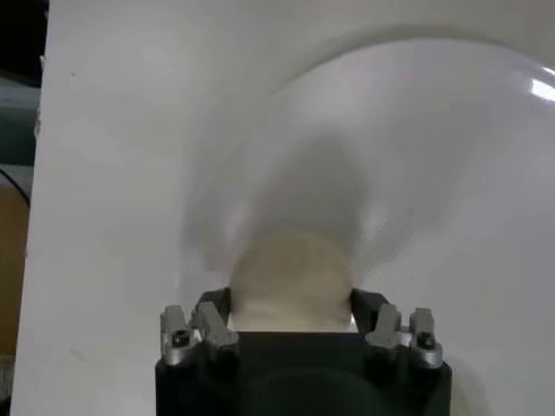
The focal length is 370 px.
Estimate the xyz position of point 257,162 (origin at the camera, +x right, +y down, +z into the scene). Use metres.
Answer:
(-0.014, -0.030, 0.245)

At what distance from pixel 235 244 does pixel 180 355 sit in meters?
0.109

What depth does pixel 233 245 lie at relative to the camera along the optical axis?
24.5 cm

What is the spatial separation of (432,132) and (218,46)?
155 mm

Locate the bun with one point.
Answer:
(289, 277)

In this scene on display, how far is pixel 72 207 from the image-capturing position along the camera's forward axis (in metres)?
0.258

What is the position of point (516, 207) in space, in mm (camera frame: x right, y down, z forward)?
(157, 0, 244)

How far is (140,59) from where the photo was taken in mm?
259

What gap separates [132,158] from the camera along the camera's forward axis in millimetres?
258

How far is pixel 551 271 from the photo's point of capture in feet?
0.802

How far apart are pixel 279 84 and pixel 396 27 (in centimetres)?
8.8

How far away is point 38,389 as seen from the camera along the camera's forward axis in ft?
0.843

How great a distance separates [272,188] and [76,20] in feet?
0.610

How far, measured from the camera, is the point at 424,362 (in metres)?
0.145

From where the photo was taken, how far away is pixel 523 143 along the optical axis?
233 mm
